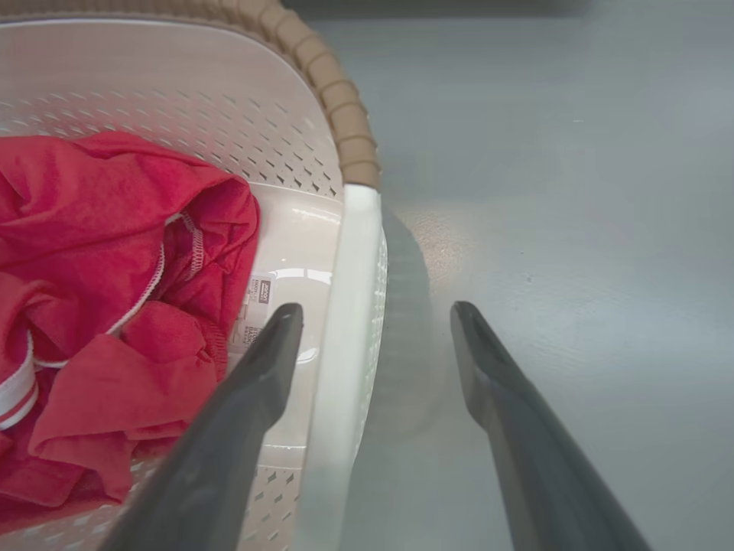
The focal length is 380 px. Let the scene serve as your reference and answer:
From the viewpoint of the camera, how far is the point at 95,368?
0.157 meters

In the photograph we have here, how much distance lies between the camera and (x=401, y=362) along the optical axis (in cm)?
22.8

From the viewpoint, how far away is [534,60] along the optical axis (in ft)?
0.868

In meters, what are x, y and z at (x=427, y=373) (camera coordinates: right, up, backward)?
(0.037, -0.059, -0.223)

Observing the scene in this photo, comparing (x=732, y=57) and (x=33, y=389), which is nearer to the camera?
(x=33, y=389)

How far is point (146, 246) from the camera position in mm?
192

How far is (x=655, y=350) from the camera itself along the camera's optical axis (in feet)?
0.670

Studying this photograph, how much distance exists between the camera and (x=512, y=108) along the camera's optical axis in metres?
0.257

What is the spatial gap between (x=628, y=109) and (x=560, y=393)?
192 millimetres

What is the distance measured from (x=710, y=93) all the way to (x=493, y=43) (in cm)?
14.7

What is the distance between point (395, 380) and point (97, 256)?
6.58 inches

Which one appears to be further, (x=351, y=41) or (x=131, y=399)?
(x=351, y=41)

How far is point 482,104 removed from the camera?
26.2 cm

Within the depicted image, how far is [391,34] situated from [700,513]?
369mm

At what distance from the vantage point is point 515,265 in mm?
235

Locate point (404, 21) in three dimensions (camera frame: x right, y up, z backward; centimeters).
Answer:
(2.8, 19.0, -29.3)

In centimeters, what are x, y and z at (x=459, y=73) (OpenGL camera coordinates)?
(6.5, 14.2, -27.2)

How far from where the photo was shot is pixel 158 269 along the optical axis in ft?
0.647

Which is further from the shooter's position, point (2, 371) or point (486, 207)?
point (486, 207)

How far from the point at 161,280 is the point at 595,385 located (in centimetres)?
25.2

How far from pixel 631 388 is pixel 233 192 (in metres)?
0.254
